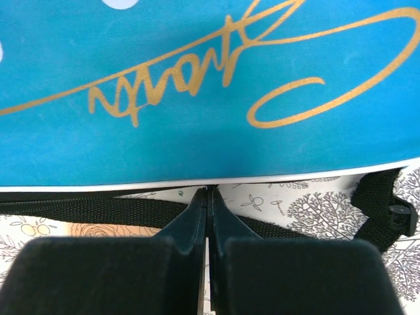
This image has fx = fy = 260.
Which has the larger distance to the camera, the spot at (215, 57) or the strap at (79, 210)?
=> strap at (79, 210)
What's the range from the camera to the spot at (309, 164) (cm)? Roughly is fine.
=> 12
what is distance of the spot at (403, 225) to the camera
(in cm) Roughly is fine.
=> 15
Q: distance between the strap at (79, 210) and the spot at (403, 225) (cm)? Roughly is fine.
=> 19
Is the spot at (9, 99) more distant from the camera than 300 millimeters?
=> No.
